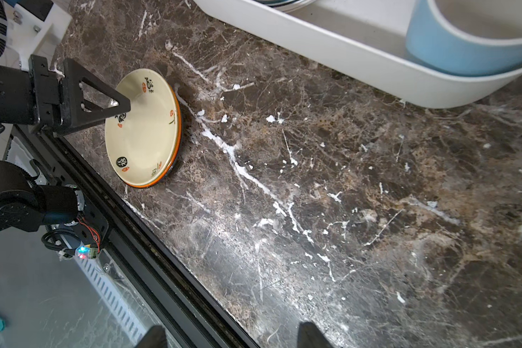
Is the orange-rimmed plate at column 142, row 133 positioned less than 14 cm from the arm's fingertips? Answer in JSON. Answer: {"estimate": false}
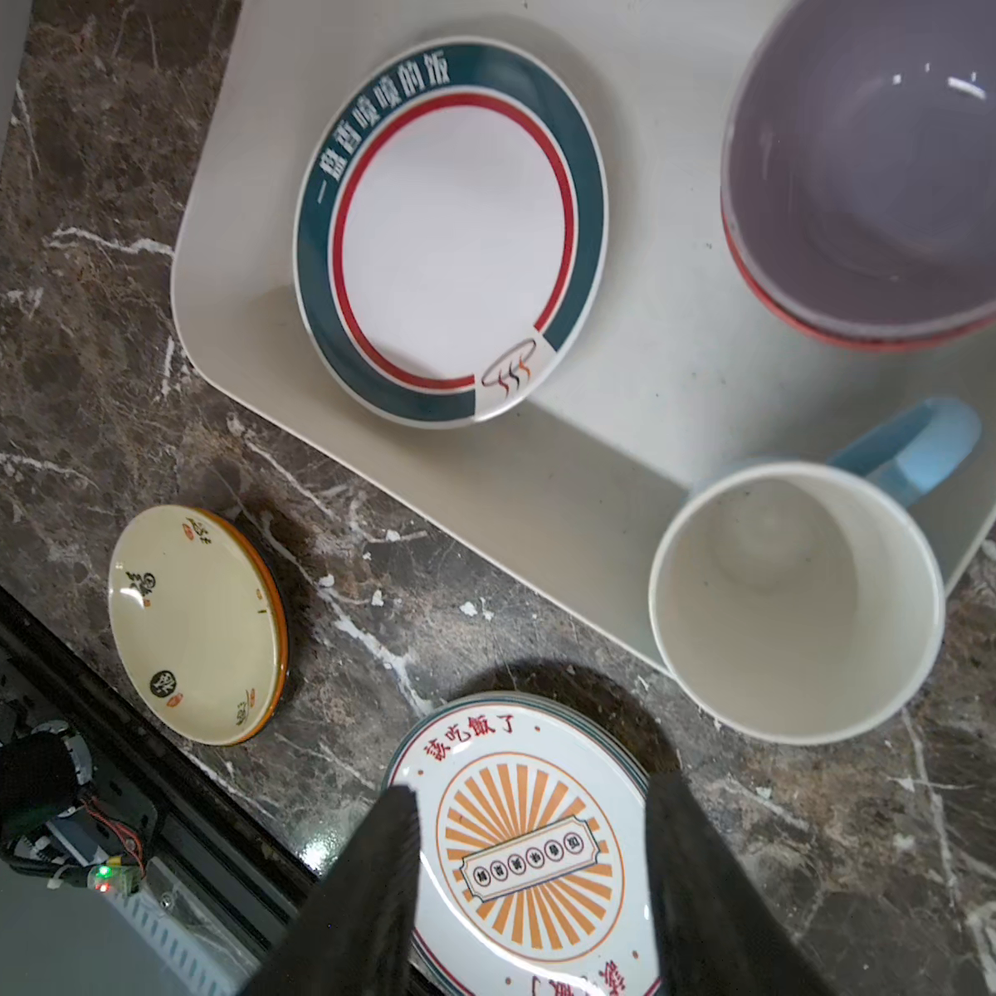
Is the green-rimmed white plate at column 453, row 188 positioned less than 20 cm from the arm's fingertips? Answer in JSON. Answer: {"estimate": false}
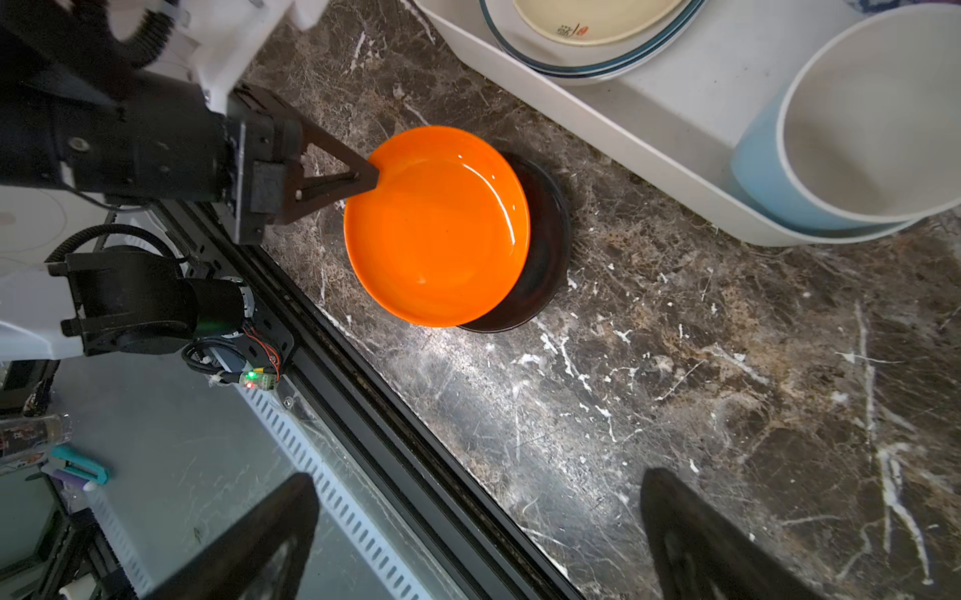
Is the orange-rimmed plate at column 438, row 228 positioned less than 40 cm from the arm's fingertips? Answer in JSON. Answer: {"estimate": true}
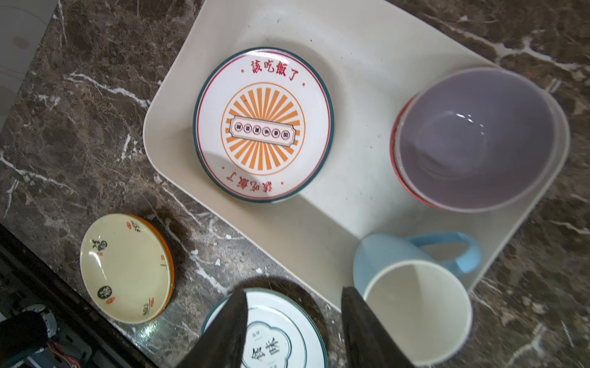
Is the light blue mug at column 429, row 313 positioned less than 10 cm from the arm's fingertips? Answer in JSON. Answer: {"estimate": false}
